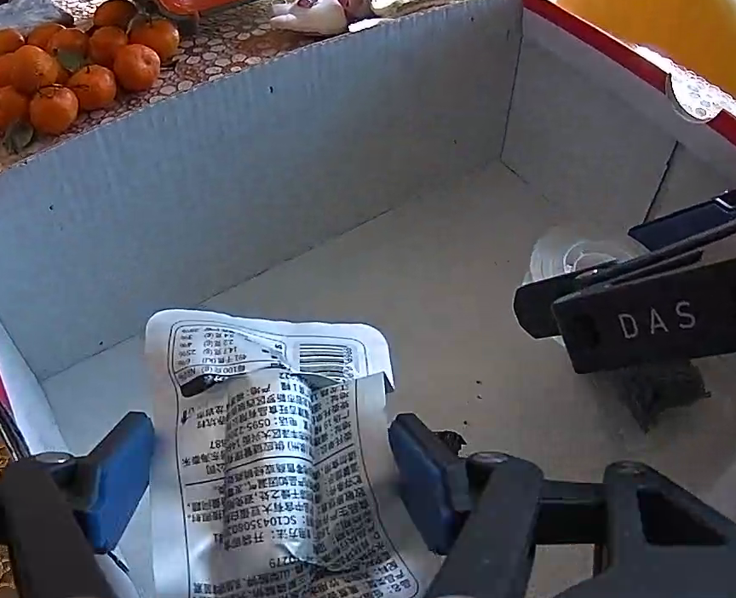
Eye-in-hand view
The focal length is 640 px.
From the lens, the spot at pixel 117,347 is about 27.0cm away.
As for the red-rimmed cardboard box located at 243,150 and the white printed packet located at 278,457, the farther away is the red-rimmed cardboard box.
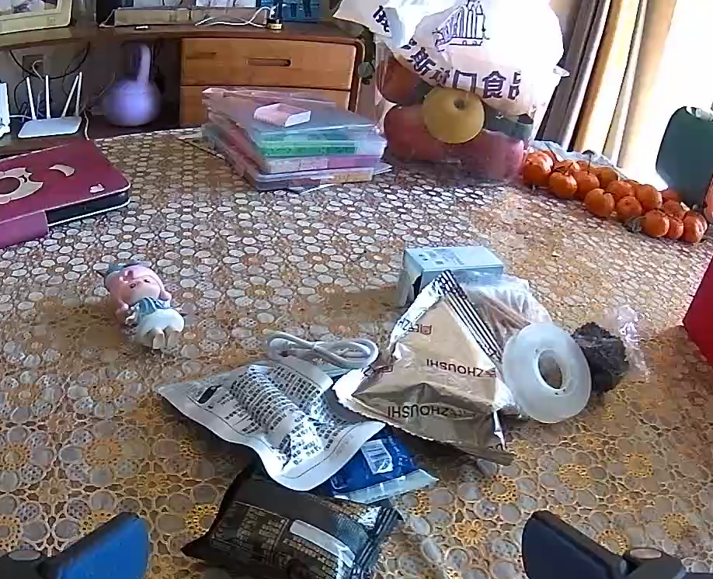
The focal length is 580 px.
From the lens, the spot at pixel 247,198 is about 53.1cm away.
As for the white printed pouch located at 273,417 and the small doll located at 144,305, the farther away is the small doll.
